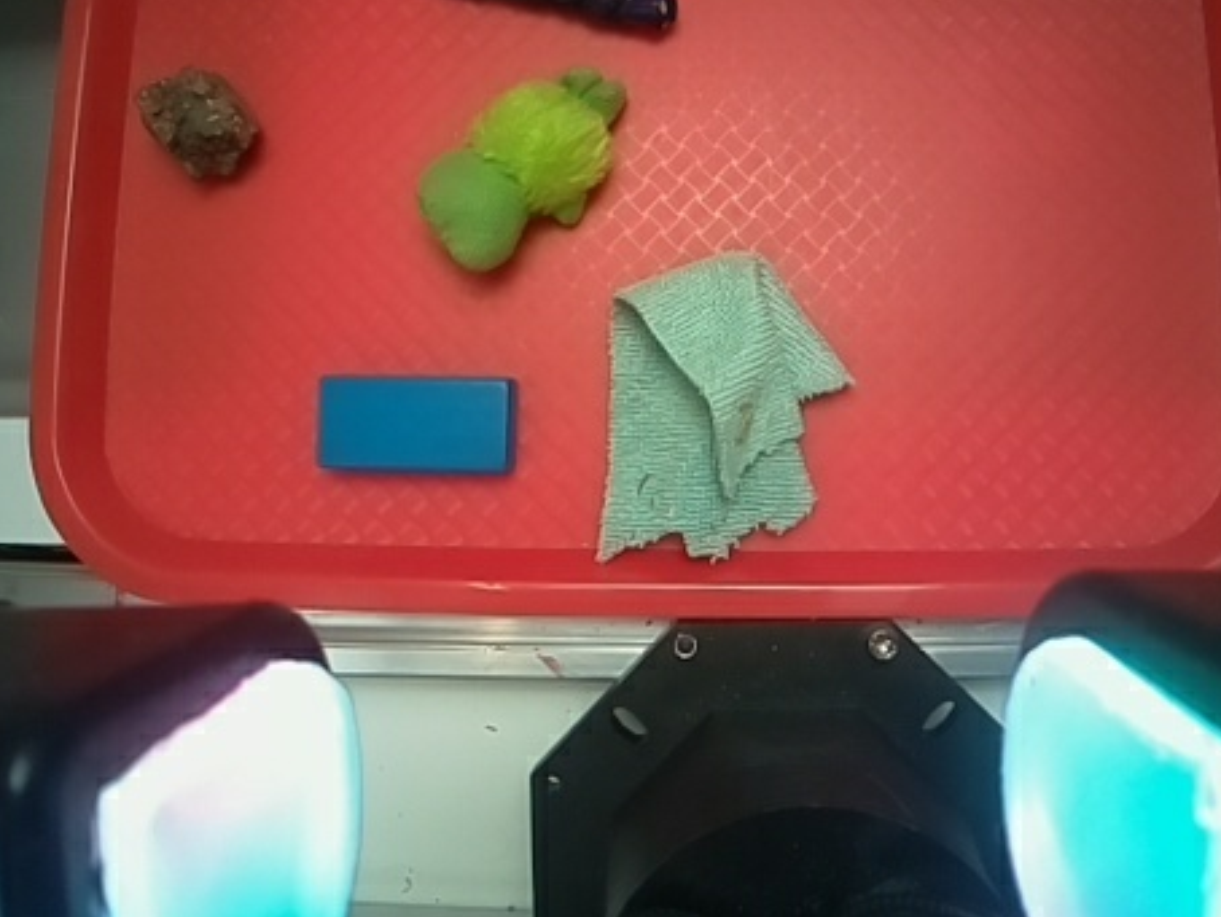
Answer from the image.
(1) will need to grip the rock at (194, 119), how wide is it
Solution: Just about 0.037 m.
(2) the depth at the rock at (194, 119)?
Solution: That's 0.284 m.
